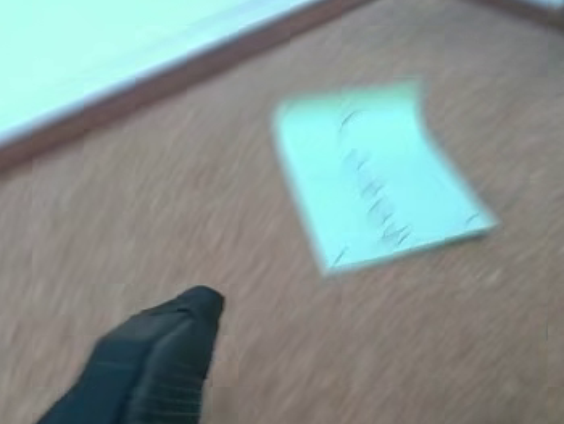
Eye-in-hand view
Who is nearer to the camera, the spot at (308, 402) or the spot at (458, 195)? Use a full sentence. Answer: Of the spot at (308, 402) and the spot at (458, 195), the one in front from the camera's view is the spot at (308, 402).
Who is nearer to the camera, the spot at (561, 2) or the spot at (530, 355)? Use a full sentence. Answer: Of the spot at (561, 2) and the spot at (530, 355), the one in front from the camera's view is the spot at (530, 355).
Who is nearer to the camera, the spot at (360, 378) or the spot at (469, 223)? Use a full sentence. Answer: Of the spot at (360, 378) and the spot at (469, 223), the one in front from the camera's view is the spot at (360, 378).
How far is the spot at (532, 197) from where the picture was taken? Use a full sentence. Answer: In this image, the depth of the spot at (532, 197) is roughly 203mm.
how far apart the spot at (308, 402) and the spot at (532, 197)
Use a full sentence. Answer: Between the spot at (308, 402) and the spot at (532, 197), the distance is 107mm.
